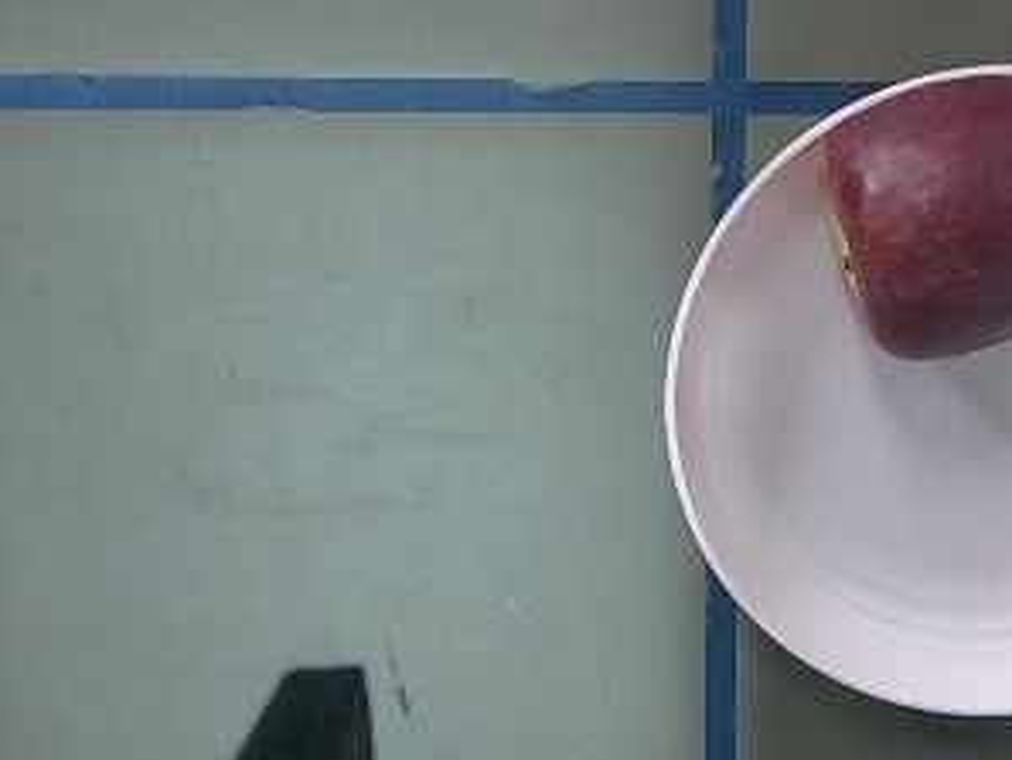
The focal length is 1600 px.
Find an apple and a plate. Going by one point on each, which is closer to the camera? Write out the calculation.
Apple: pixel (966, 206), depth ≈ 40.3 cm
Plate: pixel (1003, 529), depth ≈ 50.1 cm
Compare the depths: 40.3 < 50.1
Answer: apple
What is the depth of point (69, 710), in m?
0.510
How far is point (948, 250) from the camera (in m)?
0.404
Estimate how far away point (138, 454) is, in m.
0.494
